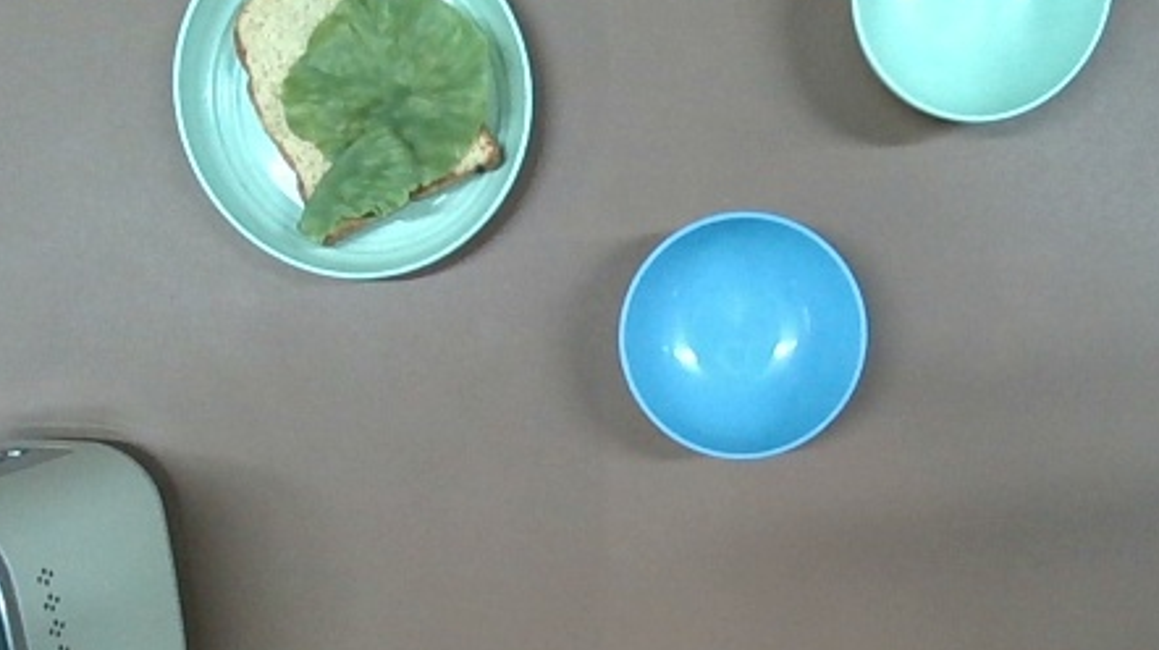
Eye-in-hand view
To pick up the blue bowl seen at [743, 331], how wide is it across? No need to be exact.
0.14 m.

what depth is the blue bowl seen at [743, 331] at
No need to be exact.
0.60 m.

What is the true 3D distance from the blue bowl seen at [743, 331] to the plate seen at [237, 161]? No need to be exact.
0.31 m.

